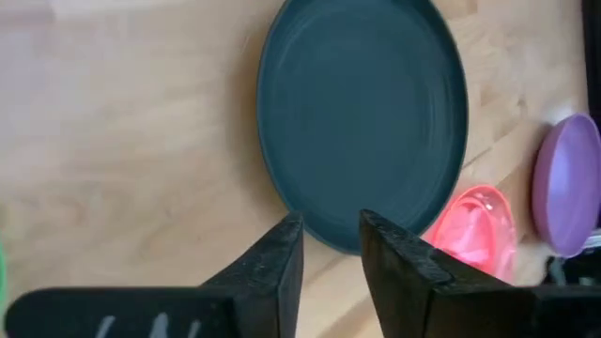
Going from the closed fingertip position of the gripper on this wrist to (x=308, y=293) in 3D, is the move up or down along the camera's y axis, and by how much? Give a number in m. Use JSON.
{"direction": "down", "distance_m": 0.069}

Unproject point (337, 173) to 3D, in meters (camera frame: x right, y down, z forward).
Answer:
(0.024, 0.001, 0.213)

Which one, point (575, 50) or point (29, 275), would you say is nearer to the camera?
point (29, 275)

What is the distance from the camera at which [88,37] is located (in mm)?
141

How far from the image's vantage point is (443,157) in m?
0.261

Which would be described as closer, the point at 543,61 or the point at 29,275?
the point at 29,275

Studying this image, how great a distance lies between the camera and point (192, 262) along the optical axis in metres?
0.174

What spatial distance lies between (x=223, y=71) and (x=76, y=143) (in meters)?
0.082

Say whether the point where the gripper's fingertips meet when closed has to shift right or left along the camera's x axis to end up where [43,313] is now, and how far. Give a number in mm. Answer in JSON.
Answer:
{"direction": "left", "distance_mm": 40}

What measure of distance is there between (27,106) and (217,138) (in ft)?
0.276

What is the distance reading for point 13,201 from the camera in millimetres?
131

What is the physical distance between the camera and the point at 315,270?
22.1 cm

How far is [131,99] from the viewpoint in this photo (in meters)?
0.152

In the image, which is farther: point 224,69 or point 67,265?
point 224,69

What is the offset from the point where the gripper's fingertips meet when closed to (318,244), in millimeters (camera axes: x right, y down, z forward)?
(1, 34, 111)

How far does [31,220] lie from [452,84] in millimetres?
292

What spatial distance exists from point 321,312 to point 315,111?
0.484 ft

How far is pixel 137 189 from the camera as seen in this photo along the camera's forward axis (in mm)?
156

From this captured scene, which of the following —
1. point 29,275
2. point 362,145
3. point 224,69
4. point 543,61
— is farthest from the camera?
point 543,61

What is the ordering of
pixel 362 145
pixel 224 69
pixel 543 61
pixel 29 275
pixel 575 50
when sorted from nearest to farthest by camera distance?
pixel 29 275, pixel 224 69, pixel 362 145, pixel 543 61, pixel 575 50

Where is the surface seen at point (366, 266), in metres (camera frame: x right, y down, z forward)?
(0.019, 0.028, 0.090)

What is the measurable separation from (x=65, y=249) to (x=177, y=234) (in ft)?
0.165

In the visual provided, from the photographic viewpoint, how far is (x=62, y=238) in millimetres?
141

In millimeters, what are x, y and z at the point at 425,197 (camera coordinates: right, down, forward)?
(102, 21, 252)

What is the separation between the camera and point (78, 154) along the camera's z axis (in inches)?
5.59

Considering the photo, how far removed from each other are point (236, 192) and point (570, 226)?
0.525m

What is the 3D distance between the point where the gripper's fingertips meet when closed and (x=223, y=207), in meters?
0.092
